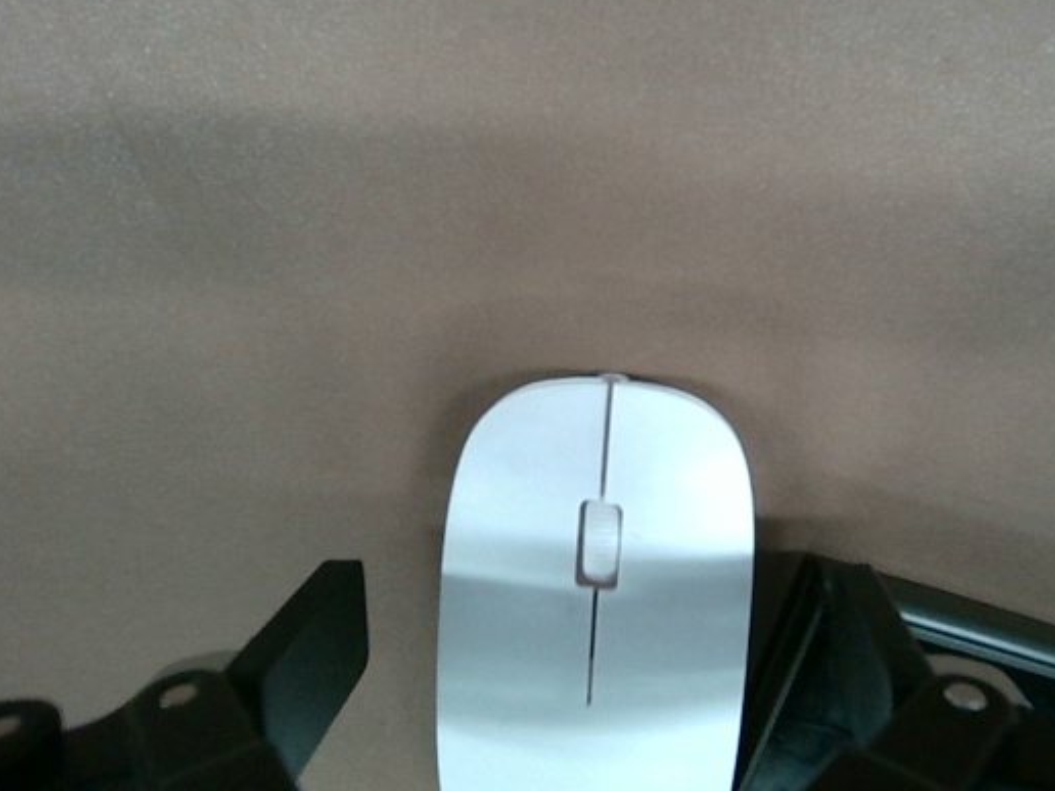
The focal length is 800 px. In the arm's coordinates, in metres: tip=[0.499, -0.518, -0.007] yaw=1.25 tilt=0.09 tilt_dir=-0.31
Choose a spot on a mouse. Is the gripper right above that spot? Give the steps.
Mouse: pixel (598, 536)
Where the gripper would land: (598, 608)
Gap right in the picture ≈ 0.002 m
Gap up in the picture ≈ 0.027 m
Picture right, in the arm's axes = (cos(yaw), sin(yaw)) = (cos(1.25), sin(1.25)) = (0.315, 0.949)
Picture up, in the arm's axes = (-sin(yaw), cos(yaw)) = (-0.949, 0.315)
Move = gap right * picture right + gap up * picture up = 0.002 * (0.315, 0.949) + 0.027 * (-0.949, 0.315) = (-0.025, 0.010) m
New position = tip + move = (0.499, -0.518) + (-0.025, 0.010) = (0.474, -0.508) m
Distance to move = sqrt((-0.025)^2 + 0.010^2) = 0.027 m
Lined up (within 0.02 m)? 0.027 >= 0.02, so no
